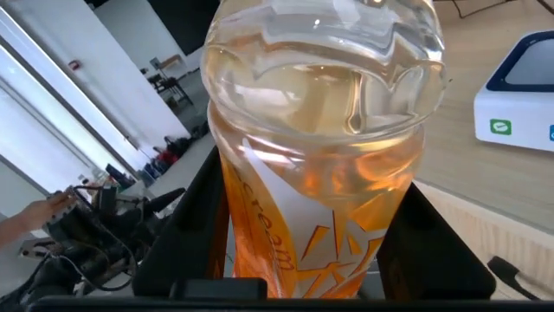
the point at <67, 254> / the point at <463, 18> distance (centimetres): 84.9
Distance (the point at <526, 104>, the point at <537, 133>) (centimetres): 2.9
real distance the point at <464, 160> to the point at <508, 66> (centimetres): 10.1
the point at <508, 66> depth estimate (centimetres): 27.8
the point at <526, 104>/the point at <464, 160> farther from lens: point at <464, 160>
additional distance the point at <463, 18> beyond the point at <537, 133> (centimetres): 28.5
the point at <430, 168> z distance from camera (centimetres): 31.9
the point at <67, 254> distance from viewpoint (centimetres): 49.8
